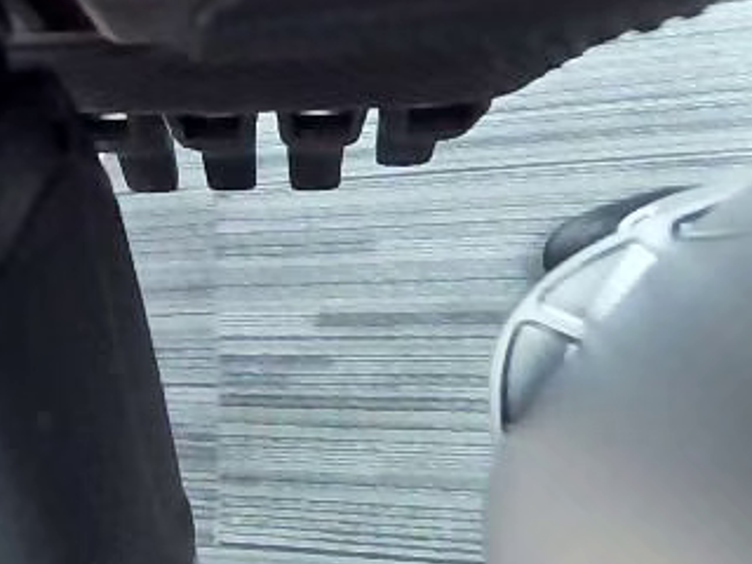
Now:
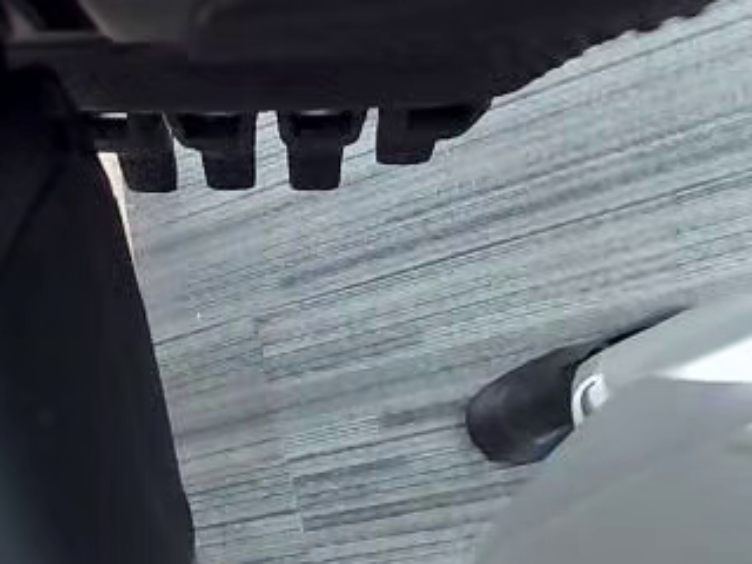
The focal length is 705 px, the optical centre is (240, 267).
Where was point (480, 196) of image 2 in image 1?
hidden
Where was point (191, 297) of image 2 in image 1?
hidden
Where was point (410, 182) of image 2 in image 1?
hidden
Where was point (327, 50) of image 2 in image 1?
on the gripper
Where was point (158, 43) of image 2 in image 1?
on the gripper
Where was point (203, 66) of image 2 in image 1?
on the gripper
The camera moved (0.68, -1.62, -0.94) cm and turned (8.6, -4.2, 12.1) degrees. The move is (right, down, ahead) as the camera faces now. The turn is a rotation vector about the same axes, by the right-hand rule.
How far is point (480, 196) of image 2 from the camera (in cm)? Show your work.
Same point in image 1: hidden, so can't triangulate
Depth by eye ≈ 61.4 cm
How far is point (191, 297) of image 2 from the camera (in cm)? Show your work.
Same point in image 1: hidden, so can't triangulate
Depth by eye ≈ 69.8 cm
